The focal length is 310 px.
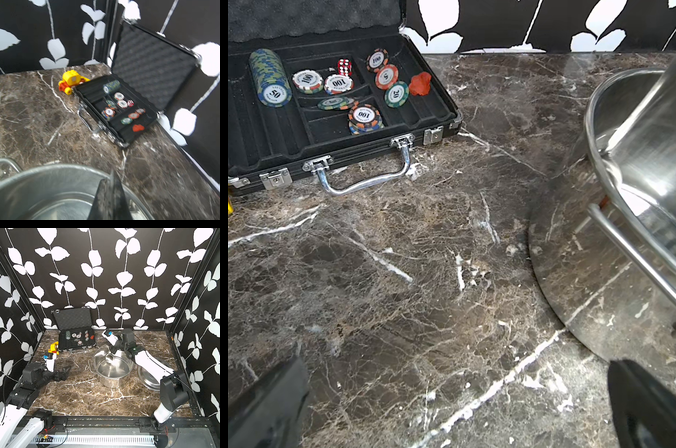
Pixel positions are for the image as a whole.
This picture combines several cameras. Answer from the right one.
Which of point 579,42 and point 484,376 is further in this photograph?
point 579,42

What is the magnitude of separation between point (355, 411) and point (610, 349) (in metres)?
0.234

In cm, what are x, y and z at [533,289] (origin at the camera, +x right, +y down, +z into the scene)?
(9.1, 6.8, 35.7)

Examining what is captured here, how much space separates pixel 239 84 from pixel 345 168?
0.185 meters

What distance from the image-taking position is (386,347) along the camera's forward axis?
0.999 ft

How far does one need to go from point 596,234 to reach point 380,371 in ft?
0.711

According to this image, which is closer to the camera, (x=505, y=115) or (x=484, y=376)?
(x=484, y=376)

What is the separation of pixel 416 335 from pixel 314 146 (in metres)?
0.222

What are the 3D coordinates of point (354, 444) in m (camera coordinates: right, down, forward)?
(-0.078, 0.165, 0.267)

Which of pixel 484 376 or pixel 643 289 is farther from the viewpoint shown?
pixel 484 376

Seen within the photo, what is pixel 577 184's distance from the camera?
0.249 metres

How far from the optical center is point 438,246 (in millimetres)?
364

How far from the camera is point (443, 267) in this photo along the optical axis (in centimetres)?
35.3

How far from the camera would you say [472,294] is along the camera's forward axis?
1.124 ft

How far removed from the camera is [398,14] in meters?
0.484

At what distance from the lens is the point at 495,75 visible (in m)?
0.544

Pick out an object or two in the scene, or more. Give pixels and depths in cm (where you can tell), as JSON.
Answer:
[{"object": "pot", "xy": [571, 263], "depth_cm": 27.8}, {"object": "thin handle", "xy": [654, 90]}]

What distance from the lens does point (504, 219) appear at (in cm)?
39.7
